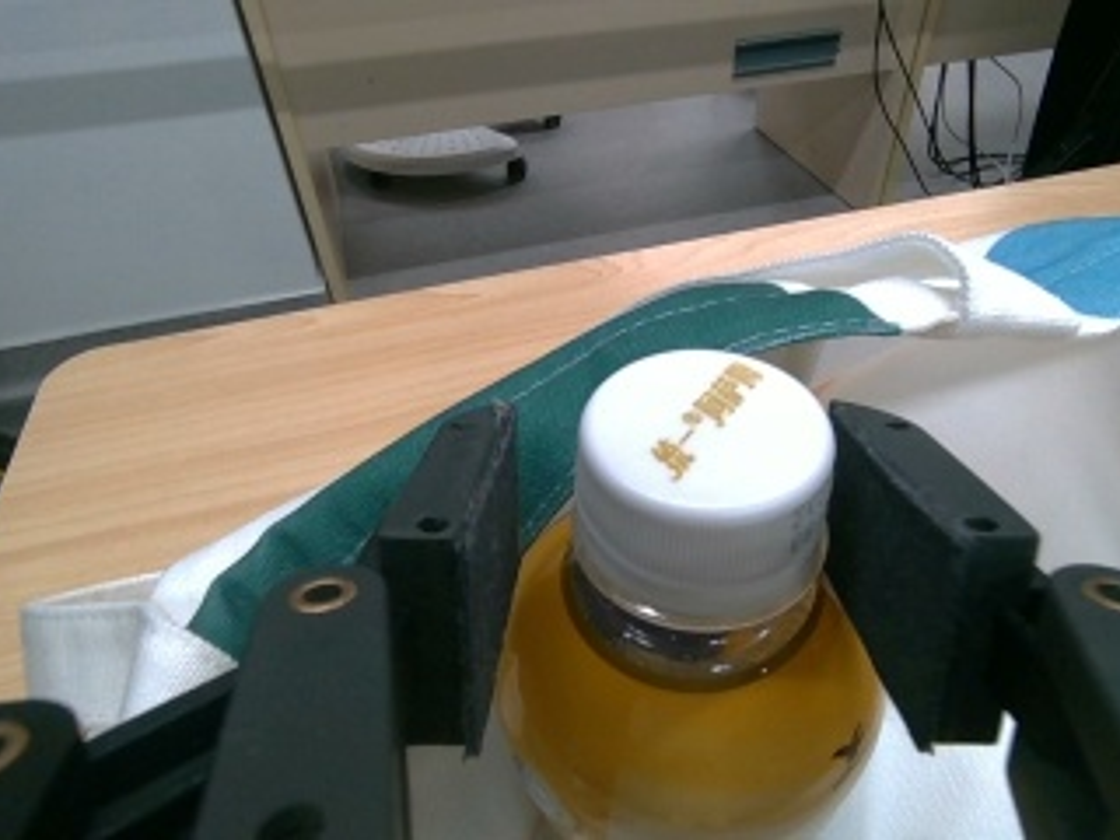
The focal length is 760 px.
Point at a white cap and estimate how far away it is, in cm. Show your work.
Position in the image: (708, 435)
Endpoints: (692, 628), (713, 352)
Apparent size = √((713 - 692)² + (628 - 352)²) = 277 px
True size ≈ 2.9 cm
Distance from the camera = focal length · true size / apparent size = 760 · 2.9 / 277 = 8.0 cm
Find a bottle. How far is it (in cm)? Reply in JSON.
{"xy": [691, 687], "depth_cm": 8.1}
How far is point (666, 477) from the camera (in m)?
0.070
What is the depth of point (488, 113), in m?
1.318
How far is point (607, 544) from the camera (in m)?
0.075
